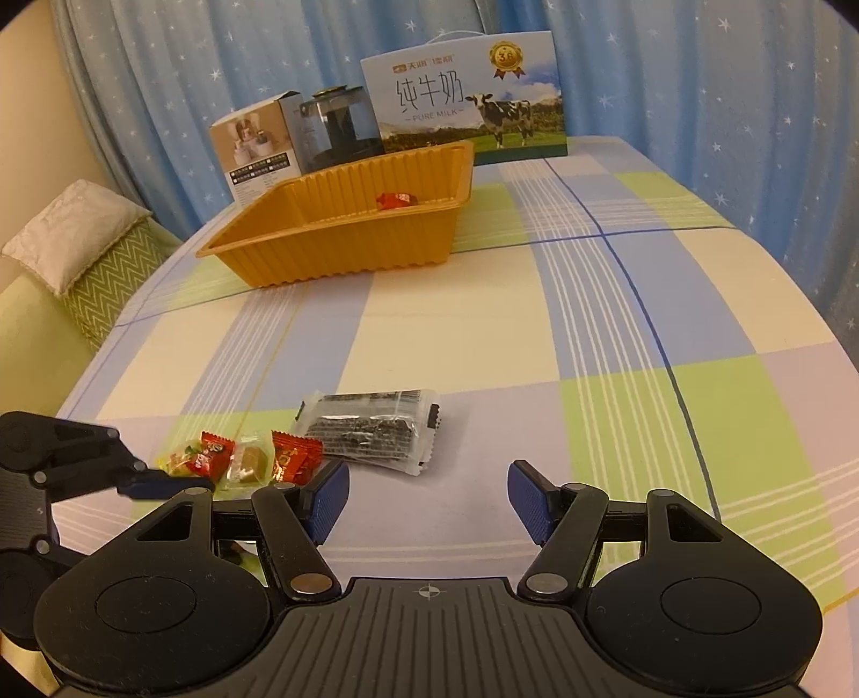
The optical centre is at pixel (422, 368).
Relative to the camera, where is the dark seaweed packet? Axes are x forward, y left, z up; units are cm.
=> (21.1, 3.0, -3.1)
